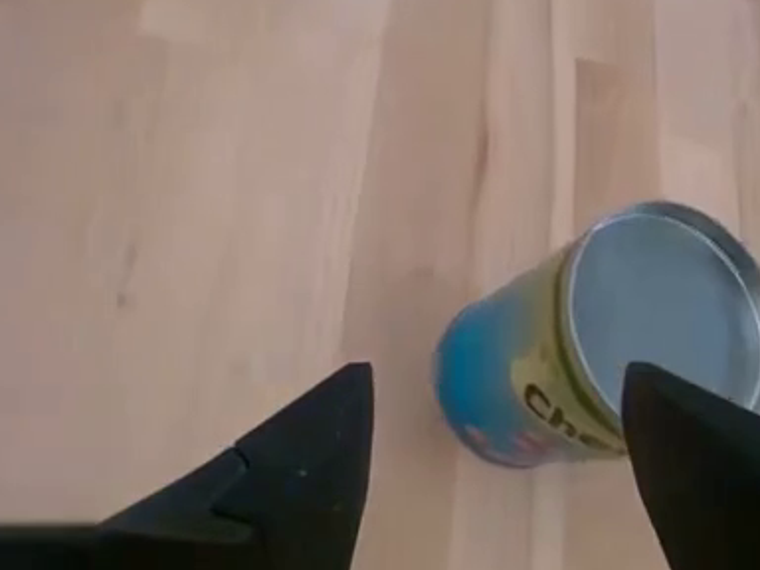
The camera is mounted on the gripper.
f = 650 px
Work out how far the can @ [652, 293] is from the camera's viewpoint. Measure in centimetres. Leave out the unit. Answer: 17
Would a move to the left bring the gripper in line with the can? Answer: No
